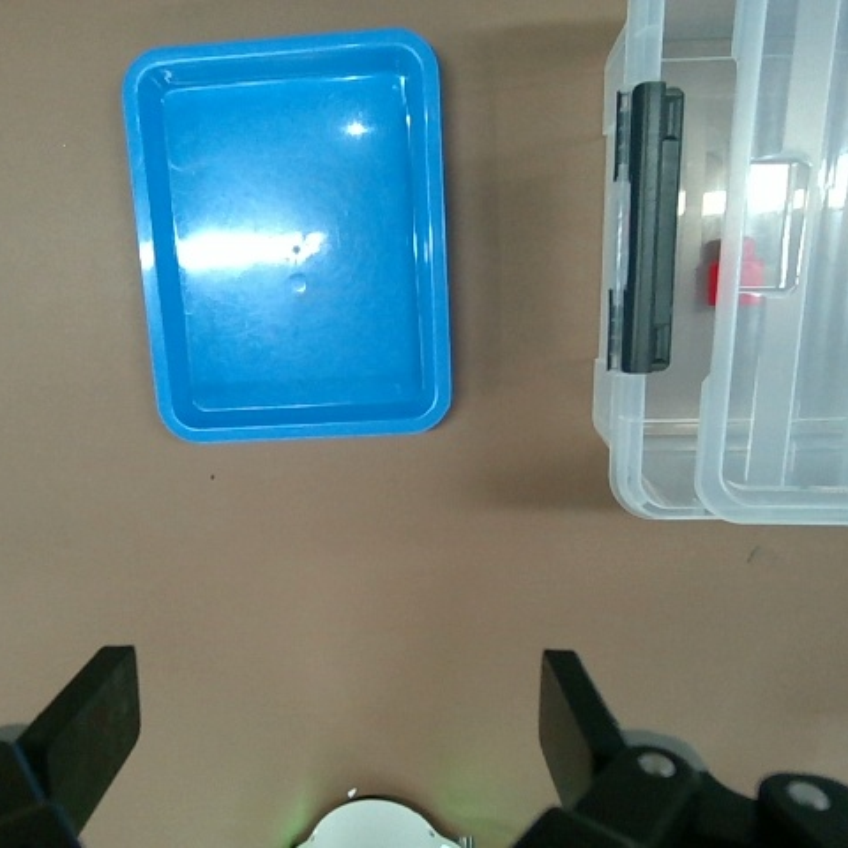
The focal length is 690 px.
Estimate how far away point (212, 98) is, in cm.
58.6
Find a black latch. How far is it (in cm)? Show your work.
Location: (649, 115)
Edges: (639, 372), (651, 83)
Apparent span = sqrt((651 - 639)^2 + (372 - 83)^2) = 289 px
Physical span ≈ 17.6 cm
Distance from the camera = focal length * physical span / apparent span = 690 * 17.6 / 289 = 42.0 cm
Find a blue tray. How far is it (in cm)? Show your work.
Location: (288, 154)
Edges: (278, 41), (302, 434)
Apparent span = sqrt((302 - 278)^2 + (434 - 41)^2) = 394 px
Physical span ≈ 32.4 cm
Distance from the camera = focal length * physical span / apparent span = 690 * 32.4 / 394 = 56.7 cm
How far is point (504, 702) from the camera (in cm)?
68.6
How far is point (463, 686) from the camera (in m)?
0.685
